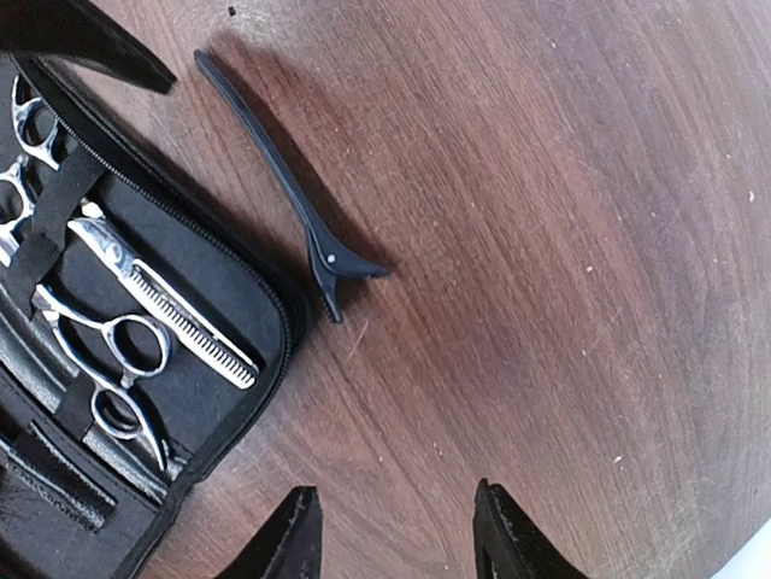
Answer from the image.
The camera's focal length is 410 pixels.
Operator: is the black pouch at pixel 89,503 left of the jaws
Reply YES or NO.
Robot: YES
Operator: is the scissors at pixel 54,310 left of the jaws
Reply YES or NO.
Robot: YES
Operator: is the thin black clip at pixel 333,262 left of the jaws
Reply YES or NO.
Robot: YES
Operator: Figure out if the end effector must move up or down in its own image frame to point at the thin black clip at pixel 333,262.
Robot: up
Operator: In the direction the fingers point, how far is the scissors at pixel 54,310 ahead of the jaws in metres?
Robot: 0.046
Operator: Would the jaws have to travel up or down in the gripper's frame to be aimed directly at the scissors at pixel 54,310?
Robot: up
